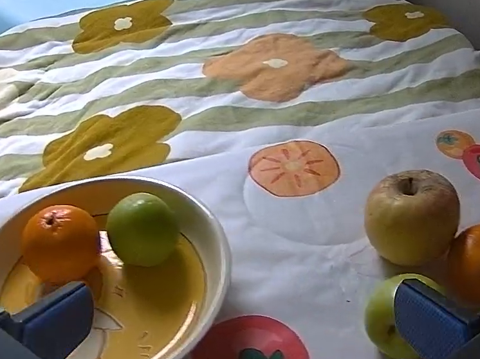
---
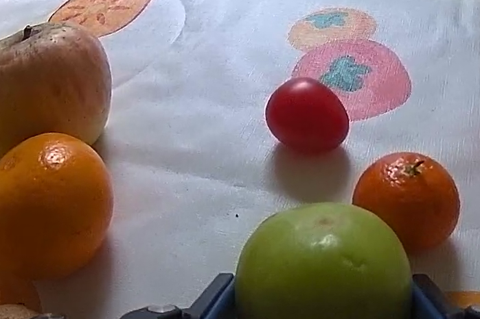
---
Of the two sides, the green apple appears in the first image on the left.
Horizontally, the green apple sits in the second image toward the right.
